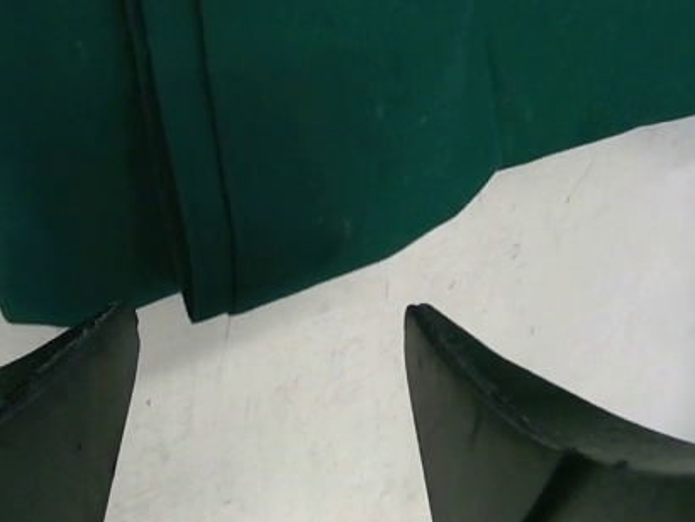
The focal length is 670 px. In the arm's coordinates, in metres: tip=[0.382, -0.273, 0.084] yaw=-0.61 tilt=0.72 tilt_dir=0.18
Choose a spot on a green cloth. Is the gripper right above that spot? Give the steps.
Green cloth: pixel (248, 51)
Where the gripper would land: (217, 265)
Offset right in the image ≈ 0.011 m
Offset up in the image ≈ 0.052 m
Image right, in the arm's axes = (cos(yaw), sin(yaw)) = (cos(-0.61), sin(-0.61)) = (0.820, -0.573)
Image up, in the arm's axes = (-sin(yaw), cos(yaw)) = (0.573, 0.820)
Move = offset right × image right + offset up × image up = 0.011 × (0.820, -0.573) + 0.052 × (0.573, 0.820) = (0.039, 0.036) m
Target = tip + move = (0.382, -0.273) + (0.039, 0.036) = (0.421, -0.237) m
Distance to move = √(0.039² + 0.036²) = 0.053 m
Lined up (within 0.02 m)? 0.053 ≥ 0.02, so no
